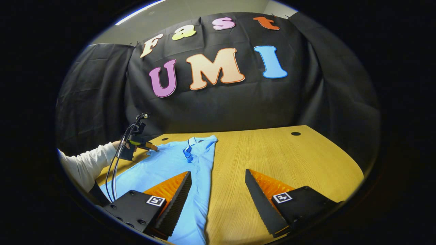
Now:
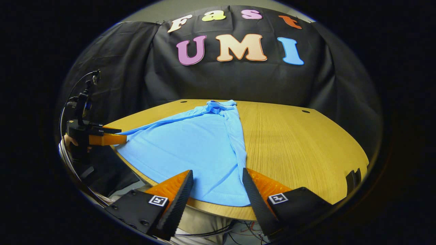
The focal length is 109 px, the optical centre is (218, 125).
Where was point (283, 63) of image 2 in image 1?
[264, 79]
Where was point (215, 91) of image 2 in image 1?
[195, 124]
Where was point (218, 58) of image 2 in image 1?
[191, 87]
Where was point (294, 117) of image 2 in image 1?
[282, 151]
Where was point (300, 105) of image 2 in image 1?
[289, 124]
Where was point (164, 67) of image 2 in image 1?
[142, 100]
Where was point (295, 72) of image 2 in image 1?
[278, 88]
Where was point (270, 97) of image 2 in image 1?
[255, 122]
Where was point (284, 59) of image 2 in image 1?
[264, 74]
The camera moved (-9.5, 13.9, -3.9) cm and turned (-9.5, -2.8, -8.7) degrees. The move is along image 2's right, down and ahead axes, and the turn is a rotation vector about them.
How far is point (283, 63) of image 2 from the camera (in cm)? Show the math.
In image 1: (264, 79)
Lens distortion: too large to triangulate
Depth ≈ 54.9 cm
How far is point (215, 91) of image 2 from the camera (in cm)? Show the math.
In image 1: (195, 124)
Lens distortion: too large to triangulate
Depth ≈ 81.8 cm
